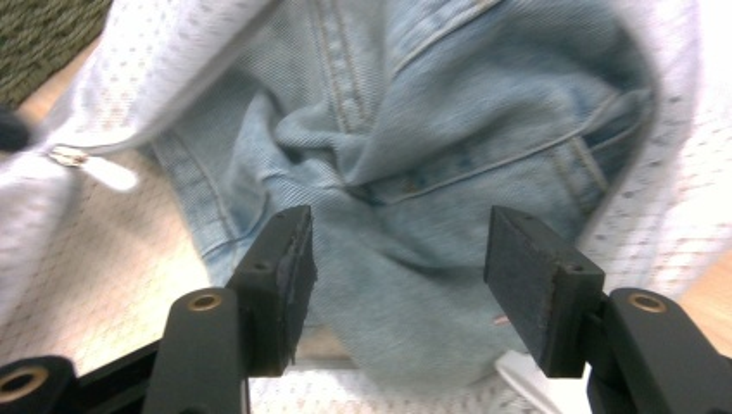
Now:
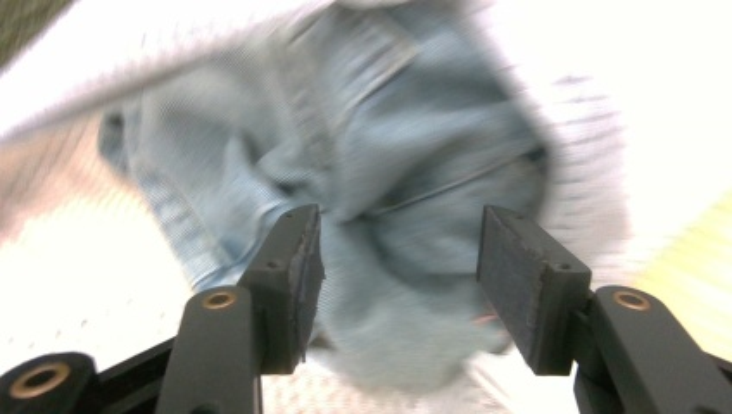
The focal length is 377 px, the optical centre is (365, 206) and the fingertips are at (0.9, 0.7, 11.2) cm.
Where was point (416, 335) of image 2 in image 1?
[435, 330]
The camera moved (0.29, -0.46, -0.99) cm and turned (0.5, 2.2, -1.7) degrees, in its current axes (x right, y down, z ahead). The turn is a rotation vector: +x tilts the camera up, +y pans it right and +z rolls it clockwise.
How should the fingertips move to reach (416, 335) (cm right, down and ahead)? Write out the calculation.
Match in image 1: (435, 330)
Lens distortion: small
Without the rotation = (435, 330) rotated by (-0.5, -2.2, 1.7) degrees = (417, 335)
Disparity in x = 417 - 416 = 1 px, too small to triangulate
Depth by eye ≈ 13.7 cm
Right of the camera = (x - centre x) · depth / focal length = (416 - 365) · 13.7 / 377 = 1.9 cm
Down from the camera = (y - centre y) · depth / focal length = (335 - 206) · 13.7 / 377 = 4.7 cm
Offset = (right, down, depth) - fingertips = (1.9, 4.7, 13.7) - (0.9, 0.7, 11.2) = (1.0, 4.0, 2.5) cm
Is that point where the fingertips would close? no
